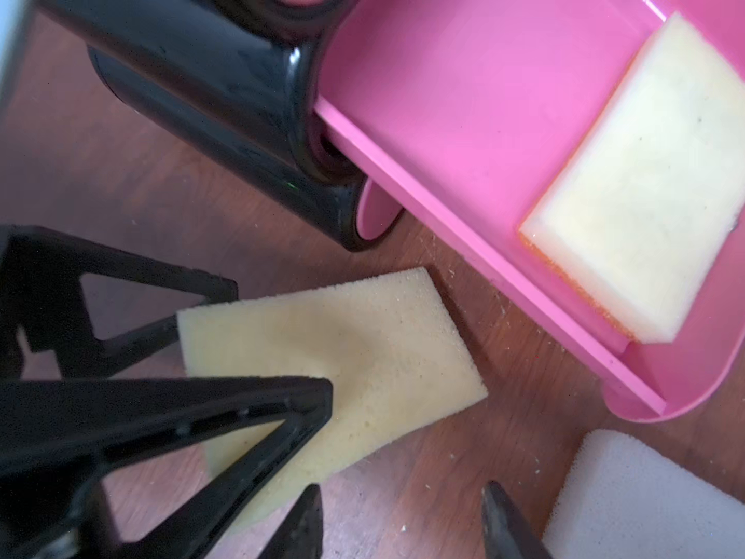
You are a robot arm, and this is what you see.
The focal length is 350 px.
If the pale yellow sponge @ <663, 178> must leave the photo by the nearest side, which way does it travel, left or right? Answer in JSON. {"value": "right"}
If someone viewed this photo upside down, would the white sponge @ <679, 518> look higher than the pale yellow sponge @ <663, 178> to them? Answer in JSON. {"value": "yes"}
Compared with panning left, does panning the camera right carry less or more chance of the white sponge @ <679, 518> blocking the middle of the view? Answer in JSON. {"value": "more"}
